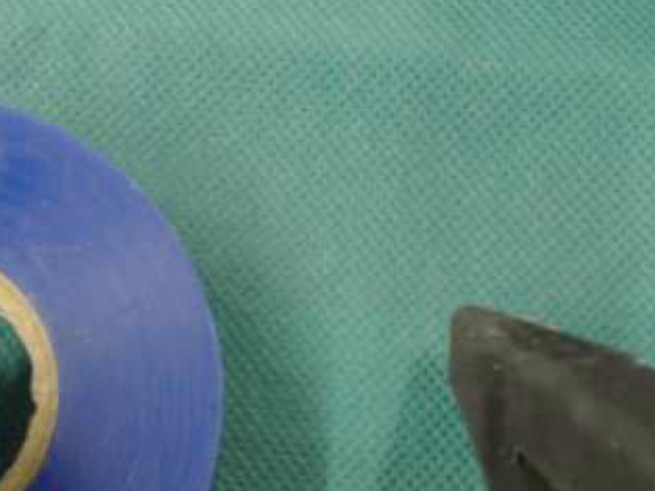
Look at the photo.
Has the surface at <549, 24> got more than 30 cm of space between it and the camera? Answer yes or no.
No
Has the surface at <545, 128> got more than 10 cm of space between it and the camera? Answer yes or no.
Yes
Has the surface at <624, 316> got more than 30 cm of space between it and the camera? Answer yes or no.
No
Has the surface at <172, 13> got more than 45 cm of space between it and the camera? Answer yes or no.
No
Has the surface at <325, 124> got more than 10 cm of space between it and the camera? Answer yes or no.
Yes
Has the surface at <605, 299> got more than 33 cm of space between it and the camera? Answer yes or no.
No
